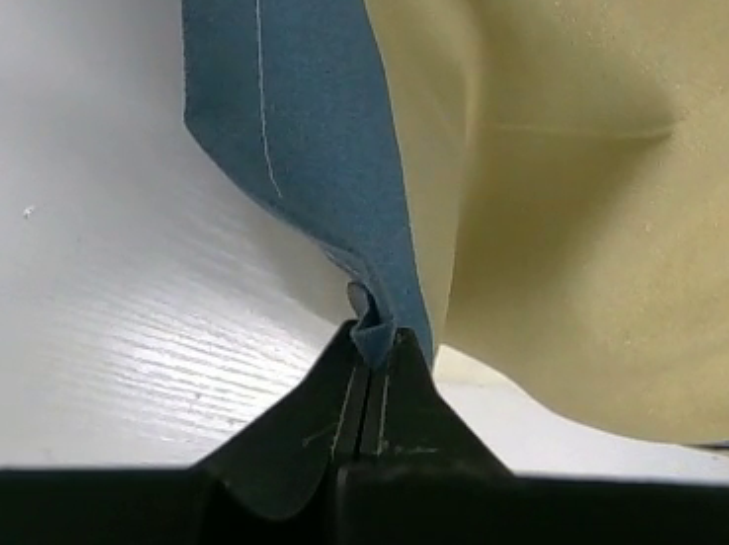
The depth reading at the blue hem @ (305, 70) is 196mm.
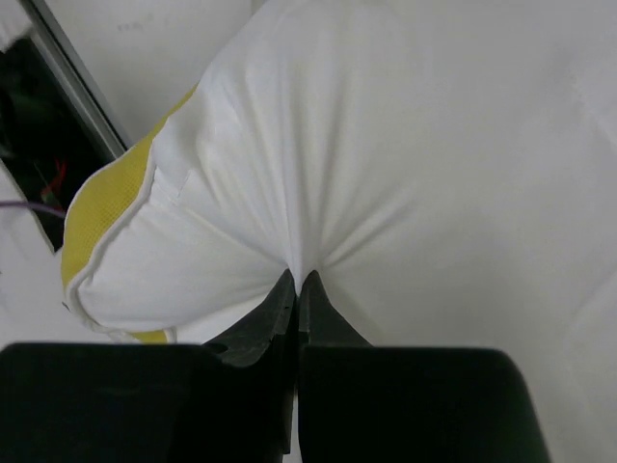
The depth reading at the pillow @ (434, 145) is 226mm.
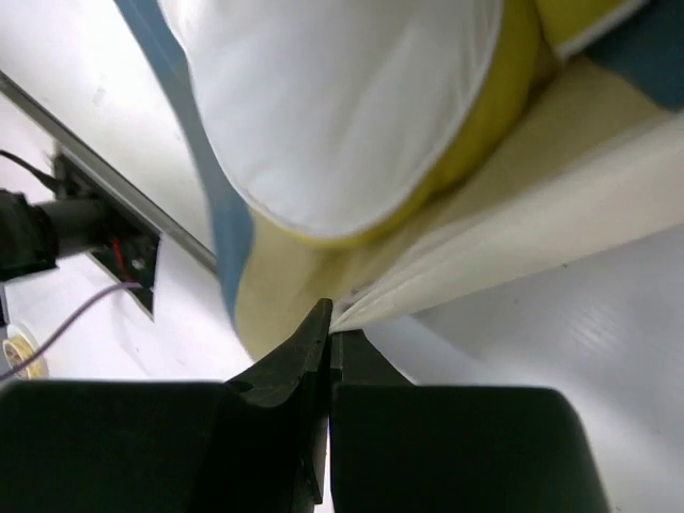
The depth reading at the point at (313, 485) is 74mm.
